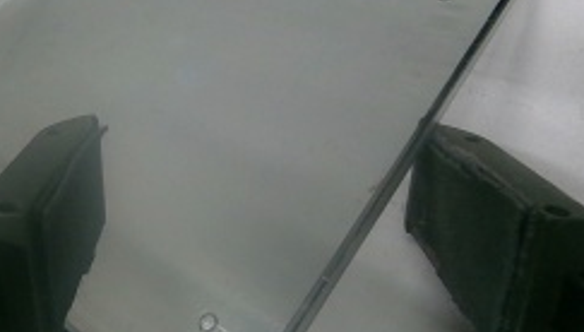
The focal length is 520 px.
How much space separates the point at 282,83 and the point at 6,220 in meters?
0.090

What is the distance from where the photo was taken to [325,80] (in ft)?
0.444

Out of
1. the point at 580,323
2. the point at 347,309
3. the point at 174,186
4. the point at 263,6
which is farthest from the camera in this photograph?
the point at 263,6

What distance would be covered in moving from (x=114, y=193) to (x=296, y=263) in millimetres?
57

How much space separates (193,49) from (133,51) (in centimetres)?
2.4

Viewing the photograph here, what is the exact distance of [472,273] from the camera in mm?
80

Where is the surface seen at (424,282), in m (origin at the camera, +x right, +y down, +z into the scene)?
(0.025, 0.022, 0.107)

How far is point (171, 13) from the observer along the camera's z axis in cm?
17.0

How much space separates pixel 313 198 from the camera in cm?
12.2

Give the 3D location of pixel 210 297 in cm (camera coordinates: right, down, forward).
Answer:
(-1.8, 2.8, 11.2)

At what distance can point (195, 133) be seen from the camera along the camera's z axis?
0.143 m

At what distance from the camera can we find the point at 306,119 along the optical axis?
0.435ft

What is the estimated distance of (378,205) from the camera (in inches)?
4.01

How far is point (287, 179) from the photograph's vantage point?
0.416 feet

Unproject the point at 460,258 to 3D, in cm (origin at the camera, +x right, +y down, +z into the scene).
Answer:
(2.5, 1.4, 8.4)

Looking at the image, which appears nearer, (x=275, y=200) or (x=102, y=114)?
(x=275, y=200)

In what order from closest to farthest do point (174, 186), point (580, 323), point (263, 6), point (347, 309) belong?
1. point (580, 323)
2. point (347, 309)
3. point (174, 186)
4. point (263, 6)

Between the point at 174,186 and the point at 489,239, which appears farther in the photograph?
the point at 174,186

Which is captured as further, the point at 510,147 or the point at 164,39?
the point at 164,39

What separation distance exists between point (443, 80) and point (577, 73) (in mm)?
25

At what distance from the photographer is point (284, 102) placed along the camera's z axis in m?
0.137
